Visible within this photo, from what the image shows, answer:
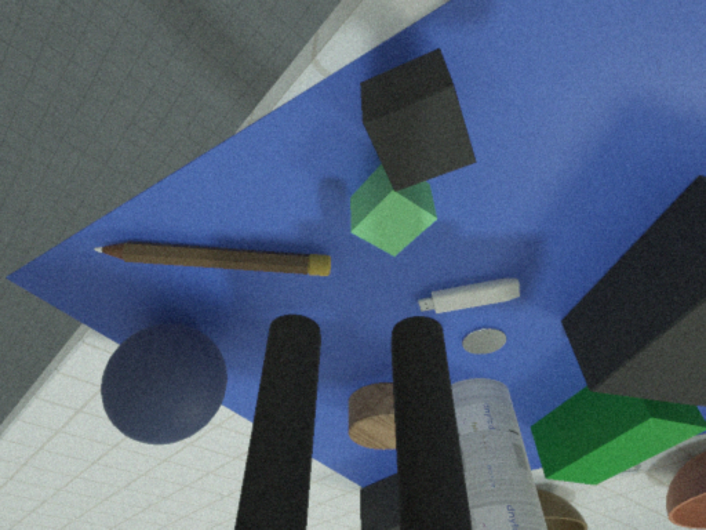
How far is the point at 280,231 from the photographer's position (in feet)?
0.634

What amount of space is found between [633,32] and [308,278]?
0.493 ft

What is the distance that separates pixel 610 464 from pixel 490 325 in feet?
0.445

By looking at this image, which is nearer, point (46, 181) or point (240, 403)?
point (240, 403)

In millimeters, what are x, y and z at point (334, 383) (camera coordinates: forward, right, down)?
(282, -11, 72)

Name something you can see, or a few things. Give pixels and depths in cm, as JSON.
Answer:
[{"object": "cylinder", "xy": [372, 416], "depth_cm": 26.7}, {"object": "coin", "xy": [484, 340], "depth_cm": 24.8}, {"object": "pencil", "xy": [219, 257], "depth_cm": 19.4}, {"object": "plug", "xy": [472, 296], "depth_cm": 21.7}, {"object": "bottle", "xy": [494, 458], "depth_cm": 24.6}, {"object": "cube", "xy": [415, 120], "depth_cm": 12.9}]

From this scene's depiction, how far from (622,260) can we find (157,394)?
0.211 metres

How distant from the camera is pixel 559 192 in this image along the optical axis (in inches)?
7.12

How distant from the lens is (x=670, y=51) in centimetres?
14.3

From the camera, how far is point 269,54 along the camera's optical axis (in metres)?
0.786

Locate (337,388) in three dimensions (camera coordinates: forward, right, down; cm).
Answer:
(28.6, -1.0, 7.7)

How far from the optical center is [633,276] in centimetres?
19.7

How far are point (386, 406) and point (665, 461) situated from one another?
0.274 meters

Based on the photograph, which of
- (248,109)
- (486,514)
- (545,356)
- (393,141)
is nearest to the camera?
(393,141)

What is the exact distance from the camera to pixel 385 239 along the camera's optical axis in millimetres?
169

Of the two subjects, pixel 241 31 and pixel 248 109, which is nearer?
pixel 241 31

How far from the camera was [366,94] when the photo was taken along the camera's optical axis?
14.1cm

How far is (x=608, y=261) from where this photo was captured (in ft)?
0.686
